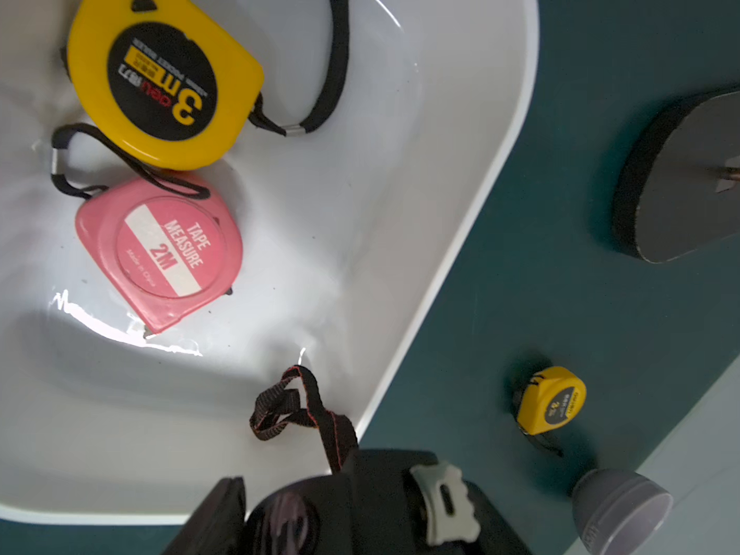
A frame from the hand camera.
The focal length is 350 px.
### please estimate depth for the small yellow tape measure seen at (553, 399)
30.4 cm

### Is the small yellow tape measure seen at (553, 399) more than 3 cm wide, edge to edge?
yep

### Find the depth of the black woven strap seen at (278, 412).
18.9 cm

